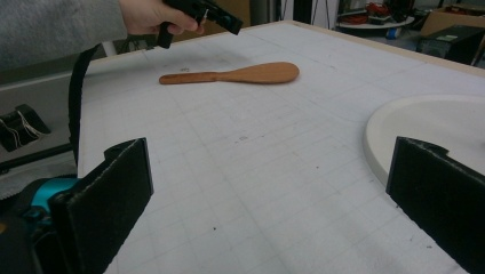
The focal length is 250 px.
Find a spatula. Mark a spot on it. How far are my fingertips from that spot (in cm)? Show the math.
Where the fingertips would meet: at (261, 151), depth ≈ 11.2 cm
Spatula: at (277, 72), depth ≈ 38.1 cm
Ahead = object depth - fingertip depth = 38.1 - 11.2 = 26.9 cm
Right of the fingertips ≈ 4.5 cm
Down from the fingertips ≈ -10.5 cm
Total distance = √(ahead² + right² + down²) = √(26.9² + 4.5² + (-10.5)²) = 29.2 cm
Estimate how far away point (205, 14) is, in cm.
37.3
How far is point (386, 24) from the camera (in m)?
2.498
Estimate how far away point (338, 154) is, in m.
0.235
